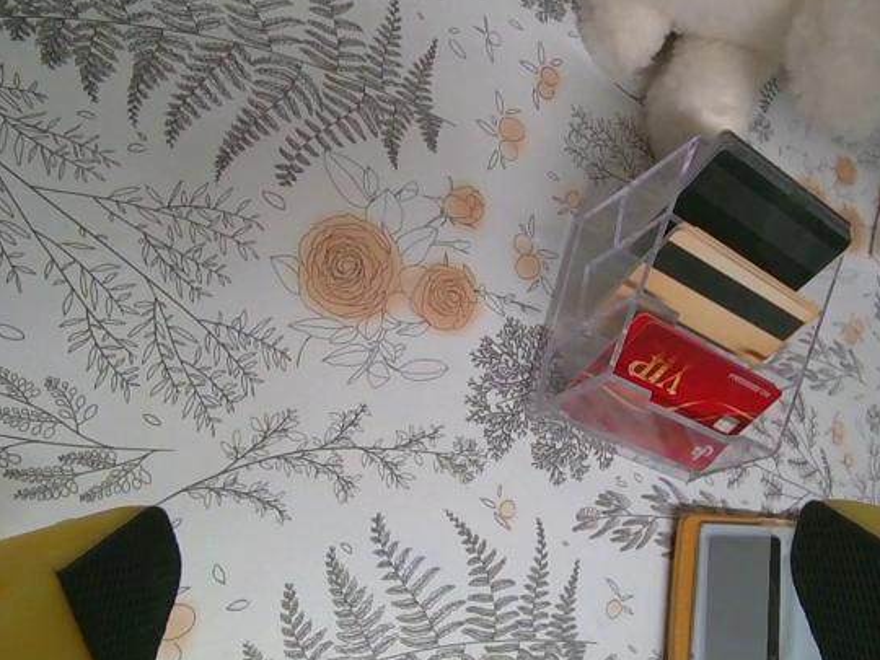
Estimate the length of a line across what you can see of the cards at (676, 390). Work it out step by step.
True span ≈ 5.4 cm
Edge pixels: (643, 448), (704, 343)
Span in pixels = sqrt((704 - 643)^2 + (448 - 343)^2) = 121 px
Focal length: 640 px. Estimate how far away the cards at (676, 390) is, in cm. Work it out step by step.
Depth = focal length * true span / span in pixels = 640 * 5.4 / 121 = 28.6 cm
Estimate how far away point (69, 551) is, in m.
0.075
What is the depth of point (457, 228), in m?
0.263
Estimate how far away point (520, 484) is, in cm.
26.4
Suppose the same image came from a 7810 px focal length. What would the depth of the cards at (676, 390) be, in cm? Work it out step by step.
Depth = focal length * true span / span in pixels = 7810 * 5.4 / 121 = 348.5 cm
